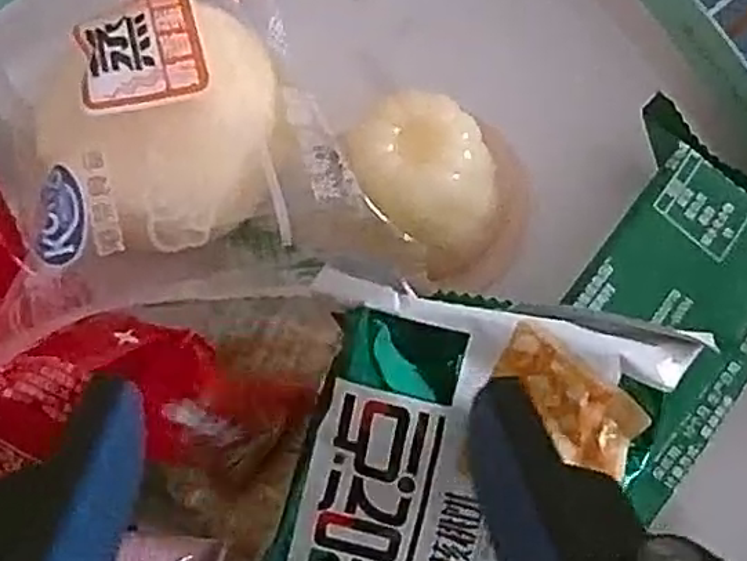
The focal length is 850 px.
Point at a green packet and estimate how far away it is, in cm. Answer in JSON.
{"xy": [696, 289], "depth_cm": 15.1}
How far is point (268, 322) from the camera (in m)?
0.164
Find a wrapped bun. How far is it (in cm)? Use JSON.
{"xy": [166, 113], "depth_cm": 15.8}
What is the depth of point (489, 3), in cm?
20.6
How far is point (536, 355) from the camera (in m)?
0.125
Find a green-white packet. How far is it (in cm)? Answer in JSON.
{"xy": [394, 499], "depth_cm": 12.6}
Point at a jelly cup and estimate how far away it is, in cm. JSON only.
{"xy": [434, 166], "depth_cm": 15.8}
